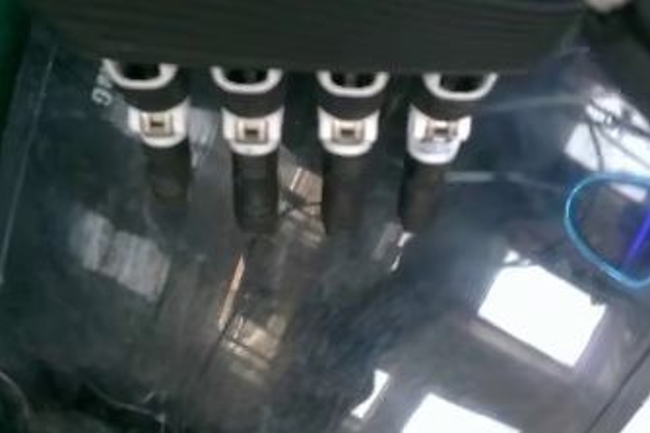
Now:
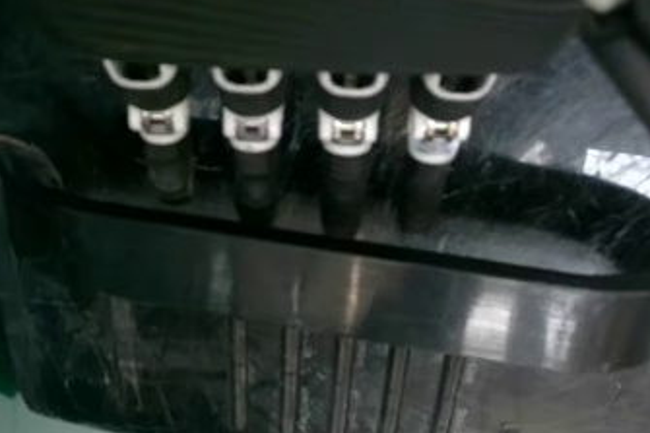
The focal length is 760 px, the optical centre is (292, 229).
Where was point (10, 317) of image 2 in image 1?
out of view
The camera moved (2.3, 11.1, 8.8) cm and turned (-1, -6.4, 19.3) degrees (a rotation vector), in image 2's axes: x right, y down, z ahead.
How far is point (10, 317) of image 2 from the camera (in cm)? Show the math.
Same point in image 1: out of view, so can't triangulate
Estimated depth: about 25.7 cm
